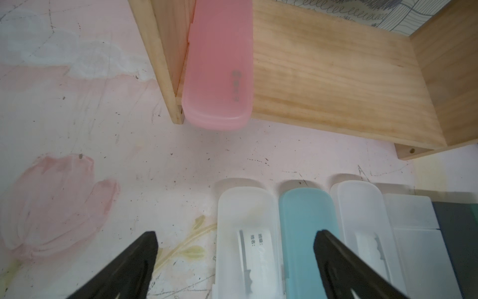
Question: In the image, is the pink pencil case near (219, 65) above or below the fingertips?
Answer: above

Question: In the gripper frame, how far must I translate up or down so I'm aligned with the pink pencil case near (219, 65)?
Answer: up: 3.1 in

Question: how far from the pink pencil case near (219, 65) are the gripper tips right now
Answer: 6.5 in

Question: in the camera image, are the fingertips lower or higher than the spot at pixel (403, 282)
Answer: higher

